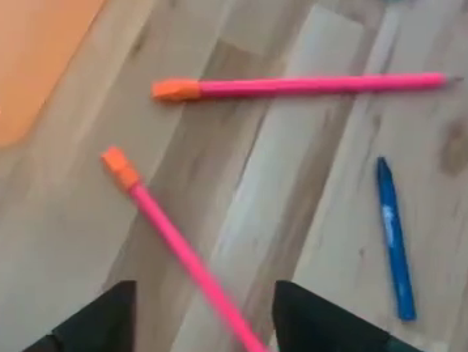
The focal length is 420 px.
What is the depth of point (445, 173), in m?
0.236
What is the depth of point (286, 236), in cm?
22.3
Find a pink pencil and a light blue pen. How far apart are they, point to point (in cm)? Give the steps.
Pink pencil: pixel (173, 89), depth ≈ 23.1 cm
Light blue pen: pixel (396, 249), depth ≈ 21.9 cm
Difference in the image plane ≈ 14.5 cm
Depth difference = 23.1 - 21.9 = 1.2 cm
Distance = √(difference in the image plane² + depth difference²) = √(14.5² + 1.2²) = 14.5 cm
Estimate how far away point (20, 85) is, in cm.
23.2
